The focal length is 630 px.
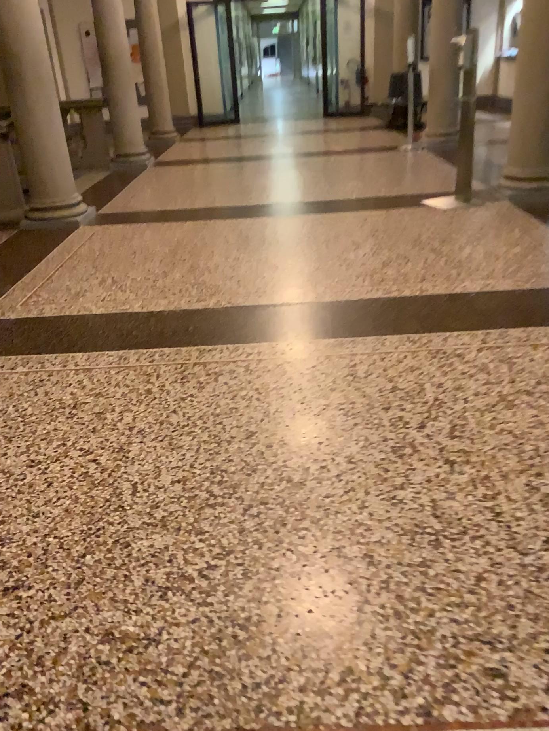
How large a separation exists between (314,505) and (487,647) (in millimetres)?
651

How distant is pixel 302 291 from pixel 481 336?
3.58 ft

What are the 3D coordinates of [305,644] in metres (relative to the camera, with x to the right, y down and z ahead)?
(0.07, 0.66, 1.50)

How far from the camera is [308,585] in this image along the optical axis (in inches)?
65.4

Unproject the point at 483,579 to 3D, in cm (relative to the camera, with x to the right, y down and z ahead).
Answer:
(54, 55, 164)

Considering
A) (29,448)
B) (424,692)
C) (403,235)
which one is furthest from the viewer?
(403,235)

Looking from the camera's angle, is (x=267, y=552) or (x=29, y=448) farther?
(x=29, y=448)

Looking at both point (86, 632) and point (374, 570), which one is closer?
point (86, 632)

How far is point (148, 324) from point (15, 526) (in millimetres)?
1592

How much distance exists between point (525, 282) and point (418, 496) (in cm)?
205

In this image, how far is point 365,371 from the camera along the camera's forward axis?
2705 millimetres

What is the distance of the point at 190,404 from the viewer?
2554 mm

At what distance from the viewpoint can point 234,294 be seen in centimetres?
369

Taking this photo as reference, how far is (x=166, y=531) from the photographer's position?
6.18 feet

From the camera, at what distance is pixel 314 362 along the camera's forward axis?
2.82 metres

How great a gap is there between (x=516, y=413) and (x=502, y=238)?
7.80ft

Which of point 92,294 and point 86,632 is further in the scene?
point 92,294

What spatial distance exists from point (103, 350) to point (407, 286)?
1.74m

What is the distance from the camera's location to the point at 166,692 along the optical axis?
1.41 m

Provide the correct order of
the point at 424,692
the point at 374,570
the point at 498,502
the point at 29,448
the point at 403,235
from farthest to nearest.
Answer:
the point at 403,235, the point at 29,448, the point at 498,502, the point at 374,570, the point at 424,692

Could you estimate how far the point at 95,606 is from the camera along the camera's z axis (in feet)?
5.38

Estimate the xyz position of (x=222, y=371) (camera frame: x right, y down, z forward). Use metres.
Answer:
(-0.23, 0.03, 2.79)

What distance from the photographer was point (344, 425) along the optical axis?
7.66 feet
